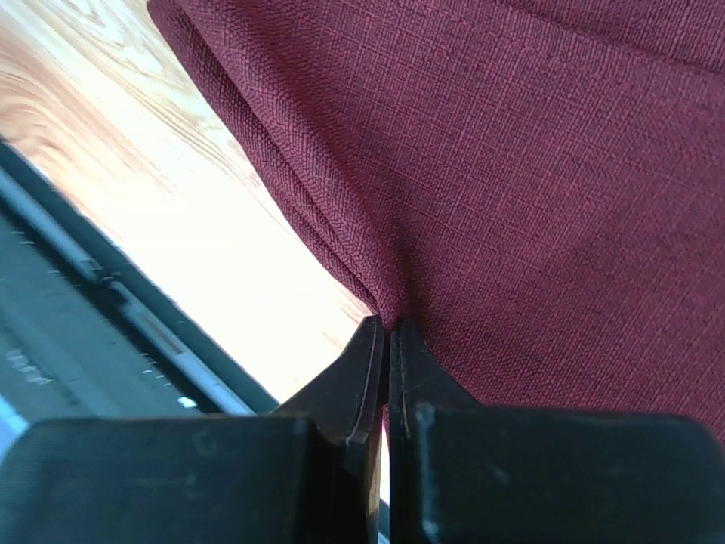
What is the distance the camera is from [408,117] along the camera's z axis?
0.138 m

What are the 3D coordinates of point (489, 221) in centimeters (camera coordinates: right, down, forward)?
(3.6, -1.4, 13.7)

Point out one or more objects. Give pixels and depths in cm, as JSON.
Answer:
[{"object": "napkin", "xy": [612, 193], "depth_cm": 12.1}]

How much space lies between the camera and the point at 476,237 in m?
0.140

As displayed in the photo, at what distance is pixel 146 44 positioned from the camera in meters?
0.176

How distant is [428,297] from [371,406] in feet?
0.237

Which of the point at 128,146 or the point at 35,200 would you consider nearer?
the point at 128,146

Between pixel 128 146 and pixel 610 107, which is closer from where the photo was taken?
pixel 610 107

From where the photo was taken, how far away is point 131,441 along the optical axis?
0.111 ft

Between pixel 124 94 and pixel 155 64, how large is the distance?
0.069 ft

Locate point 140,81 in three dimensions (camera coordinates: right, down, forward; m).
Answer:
(-0.082, -0.070, 0.183)

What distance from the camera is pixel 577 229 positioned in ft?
0.418

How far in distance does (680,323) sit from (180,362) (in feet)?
0.684

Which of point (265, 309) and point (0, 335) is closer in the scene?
point (265, 309)

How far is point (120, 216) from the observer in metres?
0.212

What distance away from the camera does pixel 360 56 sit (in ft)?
0.452

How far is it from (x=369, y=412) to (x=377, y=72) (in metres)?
0.098

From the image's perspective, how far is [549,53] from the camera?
0.385 ft
